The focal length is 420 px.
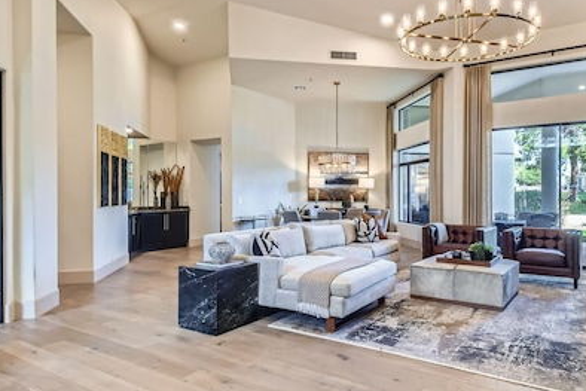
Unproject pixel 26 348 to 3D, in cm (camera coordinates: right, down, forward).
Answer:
(-219, 128, 378)

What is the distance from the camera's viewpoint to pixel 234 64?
24.9 ft

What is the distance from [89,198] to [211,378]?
422cm

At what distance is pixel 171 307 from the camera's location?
5.00 m

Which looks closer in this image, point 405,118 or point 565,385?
point 565,385

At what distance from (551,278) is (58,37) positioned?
313 inches

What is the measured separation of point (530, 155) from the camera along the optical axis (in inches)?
293

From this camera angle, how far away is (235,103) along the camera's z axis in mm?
9484

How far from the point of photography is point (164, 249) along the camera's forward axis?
9739mm

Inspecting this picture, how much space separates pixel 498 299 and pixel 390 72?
5.07 meters

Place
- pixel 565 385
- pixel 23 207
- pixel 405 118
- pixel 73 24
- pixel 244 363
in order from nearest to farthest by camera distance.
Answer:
1. pixel 565 385
2. pixel 244 363
3. pixel 23 207
4. pixel 73 24
5. pixel 405 118

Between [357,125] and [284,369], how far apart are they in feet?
29.5

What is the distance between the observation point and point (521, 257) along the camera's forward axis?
5.80 m

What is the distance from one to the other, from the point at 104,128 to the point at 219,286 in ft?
13.1

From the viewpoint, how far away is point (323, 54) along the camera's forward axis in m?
7.40

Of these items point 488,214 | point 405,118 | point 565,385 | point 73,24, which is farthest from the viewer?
point 405,118

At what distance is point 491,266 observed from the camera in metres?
4.73

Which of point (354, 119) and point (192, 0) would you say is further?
point (354, 119)

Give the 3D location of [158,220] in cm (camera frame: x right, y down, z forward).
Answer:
(-288, 56, 964)

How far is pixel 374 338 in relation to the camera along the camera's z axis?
3.69 metres

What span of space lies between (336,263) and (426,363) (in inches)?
67.3

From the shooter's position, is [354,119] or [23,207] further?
[354,119]

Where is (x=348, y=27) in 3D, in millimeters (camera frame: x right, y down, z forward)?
(1008, -2939, 7388)
